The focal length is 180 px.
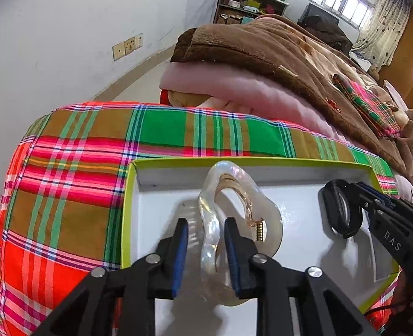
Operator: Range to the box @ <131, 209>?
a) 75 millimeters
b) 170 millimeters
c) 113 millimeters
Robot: c
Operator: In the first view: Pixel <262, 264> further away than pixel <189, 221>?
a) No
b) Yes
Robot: a
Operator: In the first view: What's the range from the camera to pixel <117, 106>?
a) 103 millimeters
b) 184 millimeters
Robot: b
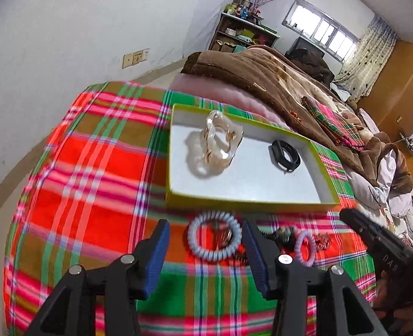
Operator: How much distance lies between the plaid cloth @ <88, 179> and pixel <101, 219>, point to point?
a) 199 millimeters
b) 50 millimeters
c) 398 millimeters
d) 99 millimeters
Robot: b
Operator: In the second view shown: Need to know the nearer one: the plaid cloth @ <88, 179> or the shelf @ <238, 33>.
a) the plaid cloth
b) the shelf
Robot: a
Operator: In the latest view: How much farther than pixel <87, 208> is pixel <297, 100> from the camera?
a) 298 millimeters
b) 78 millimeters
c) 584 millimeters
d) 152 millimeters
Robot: c
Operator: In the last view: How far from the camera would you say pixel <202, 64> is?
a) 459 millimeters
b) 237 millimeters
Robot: a
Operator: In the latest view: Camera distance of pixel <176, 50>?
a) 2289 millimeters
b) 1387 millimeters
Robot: b
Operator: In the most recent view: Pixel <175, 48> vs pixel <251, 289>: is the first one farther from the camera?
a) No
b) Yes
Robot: b
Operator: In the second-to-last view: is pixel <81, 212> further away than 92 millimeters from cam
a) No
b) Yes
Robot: b
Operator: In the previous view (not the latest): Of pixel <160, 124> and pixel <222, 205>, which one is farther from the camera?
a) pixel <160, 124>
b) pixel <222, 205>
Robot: a
